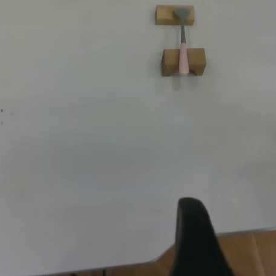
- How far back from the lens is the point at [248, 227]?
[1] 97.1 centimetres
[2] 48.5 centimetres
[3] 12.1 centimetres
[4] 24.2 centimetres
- [2] 48.5 centimetres
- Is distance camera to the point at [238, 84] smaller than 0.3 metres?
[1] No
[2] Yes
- [1] No
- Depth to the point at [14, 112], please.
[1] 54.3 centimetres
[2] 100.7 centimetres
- [1] 54.3 centimetres
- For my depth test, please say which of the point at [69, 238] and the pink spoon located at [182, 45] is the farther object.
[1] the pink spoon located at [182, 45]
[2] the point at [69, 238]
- [1] the pink spoon located at [182, 45]
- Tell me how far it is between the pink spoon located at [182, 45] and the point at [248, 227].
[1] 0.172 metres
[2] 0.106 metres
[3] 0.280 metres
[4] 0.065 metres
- [3] 0.280 metres
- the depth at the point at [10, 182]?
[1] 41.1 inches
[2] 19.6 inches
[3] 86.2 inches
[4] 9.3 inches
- [2] 19.6 inches
